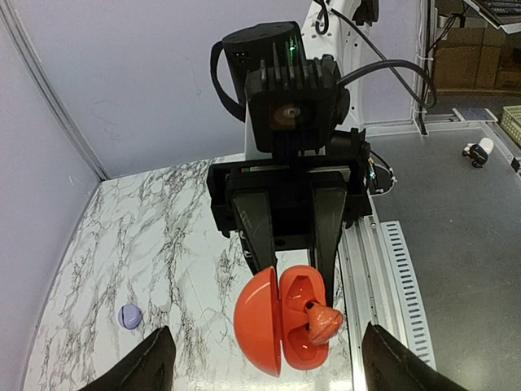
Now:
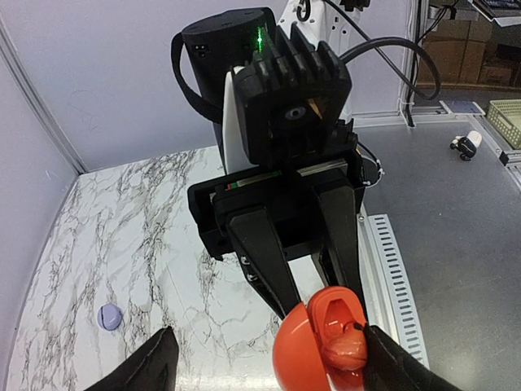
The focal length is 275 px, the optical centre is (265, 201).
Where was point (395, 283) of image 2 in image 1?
[405, 287]
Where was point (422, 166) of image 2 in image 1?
[434, 174]
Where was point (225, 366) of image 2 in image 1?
[239, 364]
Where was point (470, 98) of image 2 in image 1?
[485, 104]
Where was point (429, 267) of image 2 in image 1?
[439, 272]
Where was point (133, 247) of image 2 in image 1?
[154, 250]
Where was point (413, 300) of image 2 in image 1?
[422, 304]
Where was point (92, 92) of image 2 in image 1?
[114, 102]
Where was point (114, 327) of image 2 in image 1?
[134, 326]
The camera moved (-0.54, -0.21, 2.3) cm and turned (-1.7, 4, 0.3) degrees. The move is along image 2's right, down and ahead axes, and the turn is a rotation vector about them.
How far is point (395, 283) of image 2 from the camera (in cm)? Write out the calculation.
Same point in image 1: (405, 287)
Lens distortion: too large to triangulate
Depth by eye: about 39.6 cm
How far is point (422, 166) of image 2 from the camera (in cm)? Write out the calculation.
Same point in image 1: (434, 174)
Lens distortion: too large to triangulate
Depth by eye: about 54.2 cm
